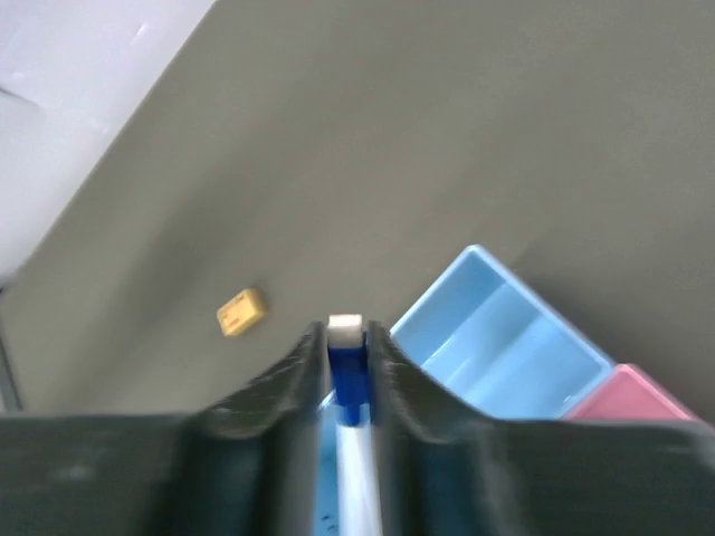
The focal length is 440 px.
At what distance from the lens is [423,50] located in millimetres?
303

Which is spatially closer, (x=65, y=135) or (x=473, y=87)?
(x=473, y=87)

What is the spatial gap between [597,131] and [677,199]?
0.182 feet

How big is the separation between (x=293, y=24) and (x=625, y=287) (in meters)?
0.32

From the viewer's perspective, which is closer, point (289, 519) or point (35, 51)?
point (289, 519)

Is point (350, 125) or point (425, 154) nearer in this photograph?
point (425, 154)

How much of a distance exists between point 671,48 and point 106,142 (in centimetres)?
55.9

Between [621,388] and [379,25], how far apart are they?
0.957 feet

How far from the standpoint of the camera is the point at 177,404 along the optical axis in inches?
13.94

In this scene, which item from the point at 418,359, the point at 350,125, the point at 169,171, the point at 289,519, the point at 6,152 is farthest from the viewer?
the point at 6,152

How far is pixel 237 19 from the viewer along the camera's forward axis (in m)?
0.40

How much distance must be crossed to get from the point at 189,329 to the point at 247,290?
7.7 centimetres

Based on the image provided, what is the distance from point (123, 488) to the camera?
31 millimetres

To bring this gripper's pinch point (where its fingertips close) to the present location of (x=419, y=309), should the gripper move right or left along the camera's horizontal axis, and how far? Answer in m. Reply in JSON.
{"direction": "right", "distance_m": 0.032}

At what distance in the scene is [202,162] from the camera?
39.0 centimetres

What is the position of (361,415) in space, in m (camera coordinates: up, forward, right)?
(-0.045, 0.135, 0.001)

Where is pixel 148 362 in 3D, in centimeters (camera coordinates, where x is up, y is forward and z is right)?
(-7.9, 37.9, -18.2)

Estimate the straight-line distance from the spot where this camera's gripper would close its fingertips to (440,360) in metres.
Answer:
0.12

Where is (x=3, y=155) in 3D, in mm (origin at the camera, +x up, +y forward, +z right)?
(128, 477, -390)

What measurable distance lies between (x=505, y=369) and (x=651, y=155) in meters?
0.14

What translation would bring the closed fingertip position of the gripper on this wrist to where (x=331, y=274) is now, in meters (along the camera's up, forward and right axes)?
(0.018, 0.158, -0.015)

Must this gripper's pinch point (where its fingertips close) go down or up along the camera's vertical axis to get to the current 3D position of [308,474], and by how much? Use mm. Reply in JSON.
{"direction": "down", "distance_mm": 17}

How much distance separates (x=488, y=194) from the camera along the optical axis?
0.868 ft

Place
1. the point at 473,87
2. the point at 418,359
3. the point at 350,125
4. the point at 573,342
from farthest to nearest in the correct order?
the point at 350,125 → the point at 473,87 → the point at 418,359 → the point at 573,342

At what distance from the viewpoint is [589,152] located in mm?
242

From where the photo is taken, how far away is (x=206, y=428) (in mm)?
36

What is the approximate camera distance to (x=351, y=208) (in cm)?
30.8
